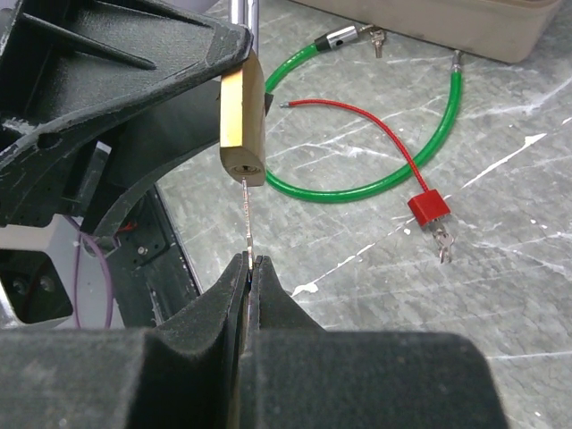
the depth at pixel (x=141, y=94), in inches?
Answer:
approx. 5.4 in
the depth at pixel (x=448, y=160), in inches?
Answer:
approx. 17.7 in
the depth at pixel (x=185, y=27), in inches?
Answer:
approx. 5.6 in
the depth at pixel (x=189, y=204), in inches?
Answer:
approx. 22.0 in
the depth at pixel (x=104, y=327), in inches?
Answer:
approx. 21.3 in
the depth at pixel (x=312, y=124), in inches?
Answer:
approx. 20.7 in
